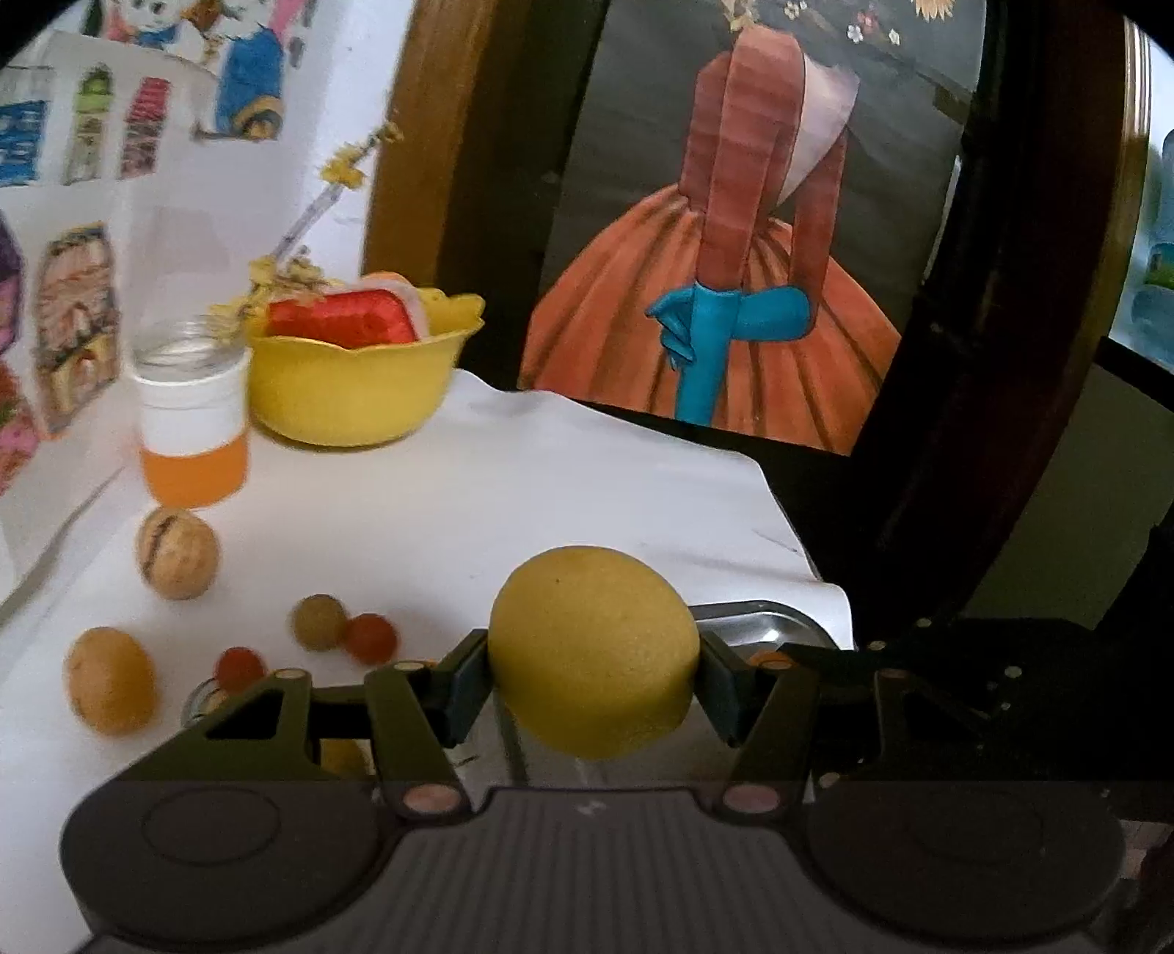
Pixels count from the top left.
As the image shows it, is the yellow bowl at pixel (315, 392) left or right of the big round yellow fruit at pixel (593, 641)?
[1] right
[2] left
2

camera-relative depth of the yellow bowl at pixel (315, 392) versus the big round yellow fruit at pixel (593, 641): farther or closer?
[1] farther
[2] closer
1

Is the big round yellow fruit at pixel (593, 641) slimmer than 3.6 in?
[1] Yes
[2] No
1

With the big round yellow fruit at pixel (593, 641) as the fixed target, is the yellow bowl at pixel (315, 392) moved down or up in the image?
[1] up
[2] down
2

